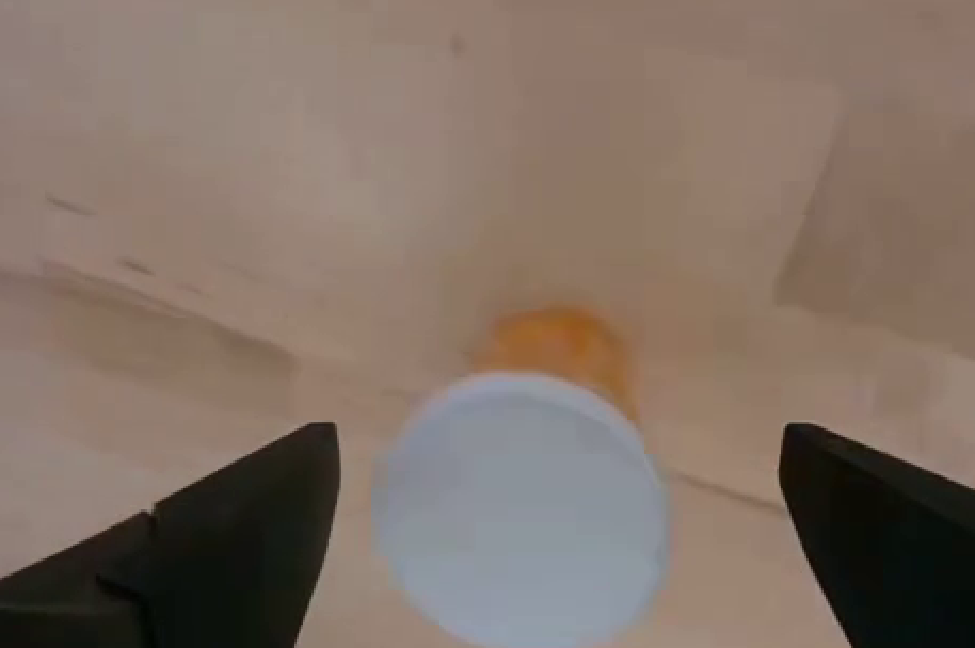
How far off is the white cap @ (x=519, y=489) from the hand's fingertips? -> About 1.3cm.
